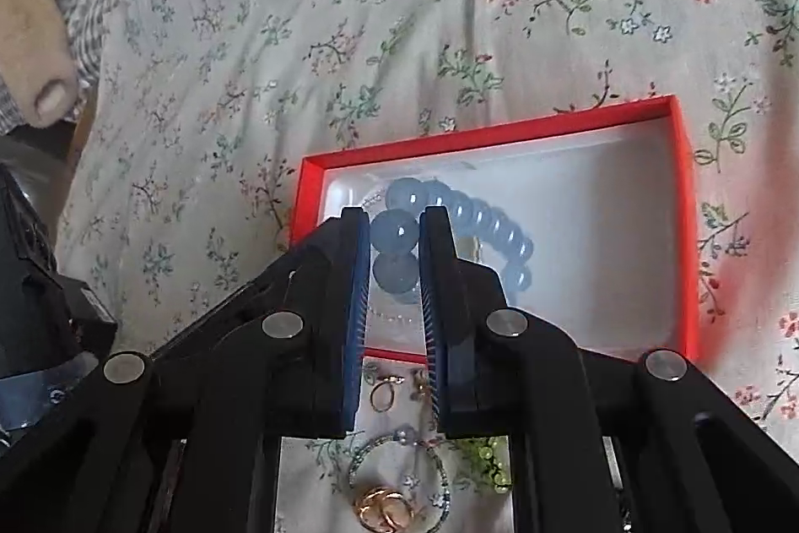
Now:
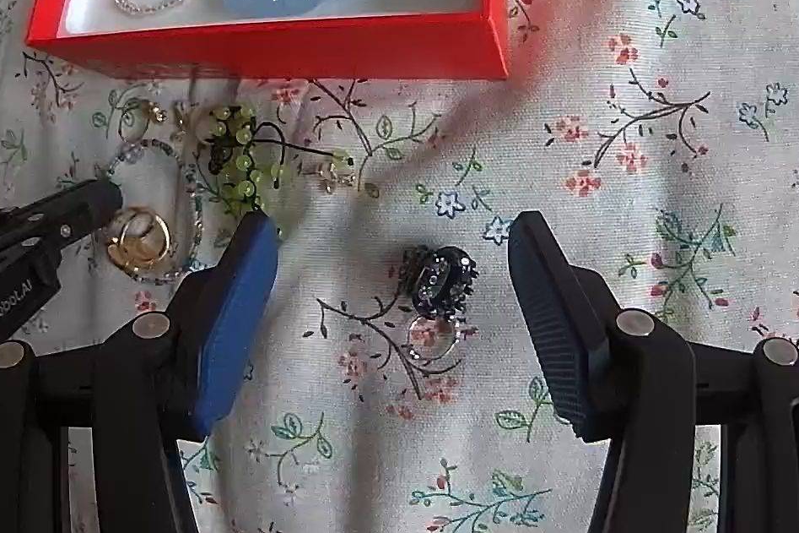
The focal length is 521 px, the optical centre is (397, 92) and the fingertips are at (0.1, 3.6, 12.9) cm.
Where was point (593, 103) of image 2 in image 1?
[764, 372]
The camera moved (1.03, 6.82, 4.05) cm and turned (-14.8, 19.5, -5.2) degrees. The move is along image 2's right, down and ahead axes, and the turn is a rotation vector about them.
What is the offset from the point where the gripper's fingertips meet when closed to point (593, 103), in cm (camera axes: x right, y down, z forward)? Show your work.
Same point in image 1: (764, 372)
Lens distortion: too large to triangulate
Depth ~ 16.0 cm
Right of the camera ~ 6.3 cm
Down from the camera ~ 0.3 cm
From the fingertips = (right, down, depth) - fingertips = (6.3, 0.3, 16.0) - (0.1, 3.6, 12.9) = (6.2, -3.3, 3.1) cm
Would closing now pinch that exact spot? no
